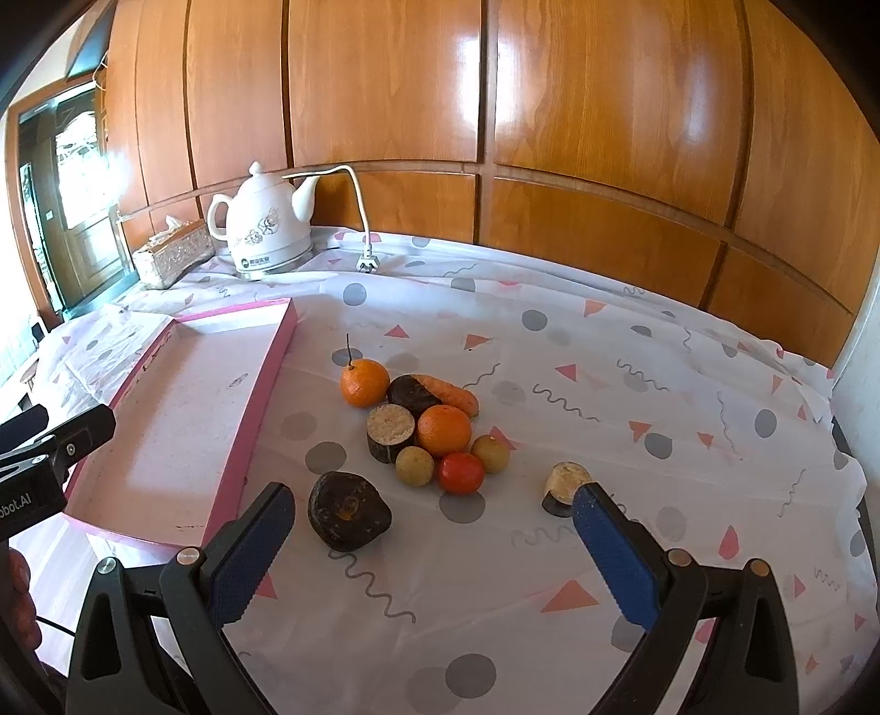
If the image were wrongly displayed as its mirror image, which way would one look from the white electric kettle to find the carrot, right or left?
left
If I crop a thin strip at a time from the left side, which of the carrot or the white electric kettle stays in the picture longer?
the carrot
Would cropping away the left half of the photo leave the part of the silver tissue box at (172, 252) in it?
no
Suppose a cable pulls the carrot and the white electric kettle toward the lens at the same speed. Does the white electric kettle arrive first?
no
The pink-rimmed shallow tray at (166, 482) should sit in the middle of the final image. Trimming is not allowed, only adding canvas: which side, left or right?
left
